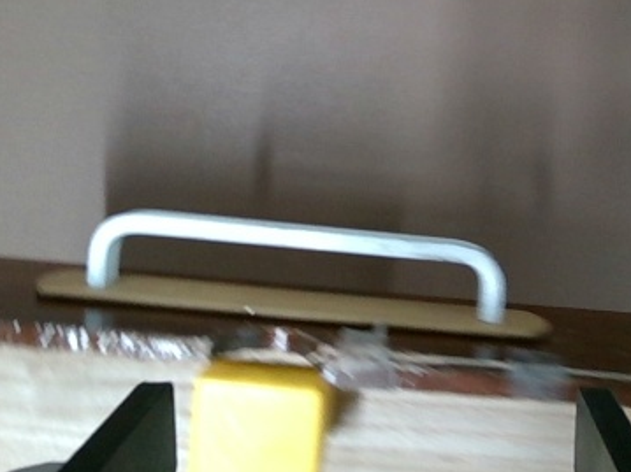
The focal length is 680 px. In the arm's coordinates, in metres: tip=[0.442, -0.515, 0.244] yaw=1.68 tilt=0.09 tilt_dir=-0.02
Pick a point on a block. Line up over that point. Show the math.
Block: at (259, 434)
Where the gripper would land: (398, 248)
Offset right in the image ≈ -0.055 m
Offset up in the image ≈ -0.067 m
Image right, in the arm's axes = (cos(yaw), sin(yaw)) = (cos(1.68), sin(1.68)) = (-0.109, 0.994)
Image up, in the arm's axes = (-sin(yaw), cos(yaw)) = (-0.994, -0.109)
Move = offset right × image right + offset up × image up = -0.055 × (-0.109, 0.994) + (-0.067) × (-0.994, -0.109) = (0.073, -0.047) m
Goal = tip + move = (0.442, -0.515) + (0.073, -0.047) = (0.515, -0.562) m
Length of the move = √(0.073² + (-0.047)²) = 0.087 m
Lined up already (within 0.02 m)? 0.087 ≥ 0.02, so no
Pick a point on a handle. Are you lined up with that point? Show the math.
Handle: at (292, 241)
Where the gripper would land: (398, 248)
Offset right in the image ≈ -0.044 m
Offset up in the image ≈ 0.001 m
Image right, in the arm's axes = (cos(yaw), sin(yaw)) = (cos(1.68), sin(1.68)) = (-0.109, 0.994)
Image up, in the arm's axes = (-sin(yaw), cos(yaw)) = (-0.994, -0.109)
Move = offset right × image right + offset up × image up = -0.044 × (-0.109, 0.994) + 0.001 × (-0.994, -0.109) = (0.004, -0.044) m
Goal = tip + move = (0.442, -0.515) + (0.004, -0.044) = (0.446, -0.559) m
Length of the move = √(0.004² + (-0.044)²) = 0.044 m
Lined up (within 0.02 m)? 0.044 ≥ 0.02, so no
